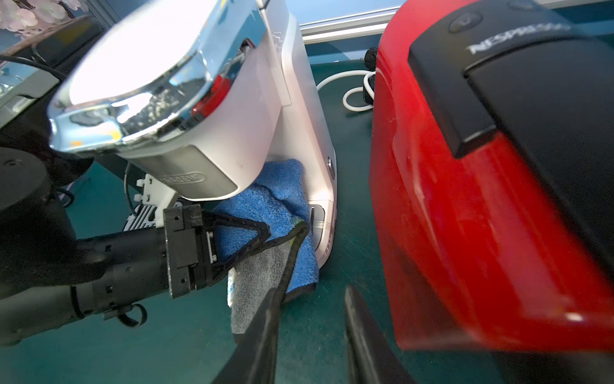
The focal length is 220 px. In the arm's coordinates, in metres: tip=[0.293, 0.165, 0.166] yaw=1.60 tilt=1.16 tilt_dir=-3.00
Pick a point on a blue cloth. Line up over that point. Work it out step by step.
Blue cloth: at (279, 199)
Spot straight below the gripper: (346, 347)
Error right in the picture ≈ -0.057 m
Error up in the picture ≈ 0.130 m
Picture right, in the arm's axes = (cos(yaw), sin(yaw)) = (cos(1.60), sin(1.60)) = (-0.029, 1.000)
Picture up, in the arm's axes = (-sin(yaw), cos(yaw)) = (-1.000, -0.029)
Move = error right × picture right + error up × picture up = -0.057 × (-0.029, 1.000) + 0.130 × (-1.000, -0.029) = (-0.128, -0.061) m
Target = tip + move = (0.293, 0.165) + (-0.128, -0.061) = (0.165, 0.104) m
Length of the move = √((-0.128)² + (-0.061)²) = 0.142 m
Lined up before the move (within 0.02 m)? 0.142 ≥ 0.02, so no
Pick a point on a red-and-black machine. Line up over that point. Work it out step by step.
Red-and-black machine: at (482, 167)
Spot straight below the gripper: (346, 347)
Error right in the picture ≈ 0.074 m
Error up in the picture ≈ 0.034 m
Picture right, in the arm's axes = (cos(yaw), sin(yaw)) = (cos(1.60), sin(1.60)) = (-0.029, 1.000)
Picture up, in the arm's axes = (-sin(yaw), cos(yaw)) = (-1.000, -0.029)
Move = error right × picture right + error up × picture up = 0.074 × (-0.029, 1.000) + 0.034 × (-1.000, -0.029) = (-0.036, 0.073) m
Target = tip + move = (0.293, 0.165) + (-0.036, 0.073) = (0.257, 0.238) m
Length of the move = √((-0.036)² + 0.073²) = 0.081 m
Lined up before the move (within 0.02 m)? 0.081 ≥ 0.02, so no
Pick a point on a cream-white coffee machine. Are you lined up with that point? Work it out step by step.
Cream-white coffee machine: at (239, 109)
Spot straight below the gripper: (346, 347)
Error right in the picture ≈ -0.035 m
Error up in the picture ≈ 0.101 m
Picture right, in the arm's axes = (cos(yaw), sin(yaw)) = (cos(1.60), sin(1.60)) = (-0.029, 1.000)
Picture up, in the arm's axes = (-sin(yaw), cos(yaw)) = (-1.000, -0.029)
Move = error right × picture right + error up × picture up = -0.035 × (-0.029, 1.000) + 0.101 × (-1.000, -0.029) = (-0.100, -0.038) m
Target = tip + move = (0.293, 0.165) + (-0.100, -0.038) = (0.193, 0.127) m
Length of the move = √((-0.100)² + (-0.038)²) = 0.107 m
Lined up (within 0.02 m)? 0.107 ≥ 0.02, so no
